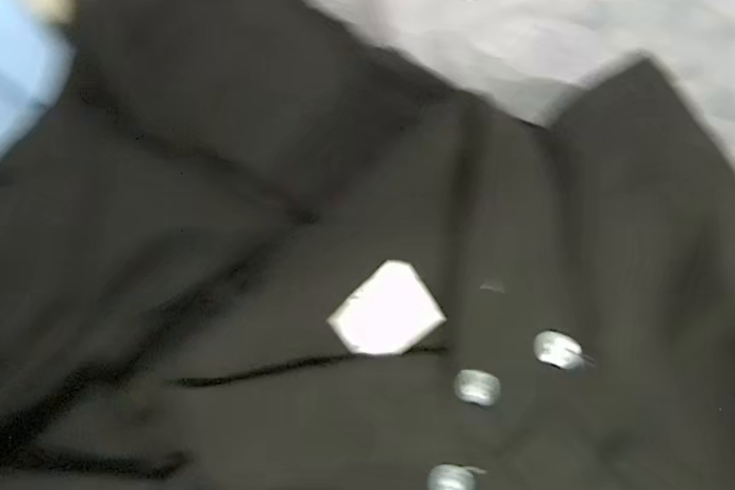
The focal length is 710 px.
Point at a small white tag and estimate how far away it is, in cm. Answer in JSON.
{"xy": [386, 307], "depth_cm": 27.5}
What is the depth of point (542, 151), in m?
0.30
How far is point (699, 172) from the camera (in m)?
0.29
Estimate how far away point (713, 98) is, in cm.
35.9
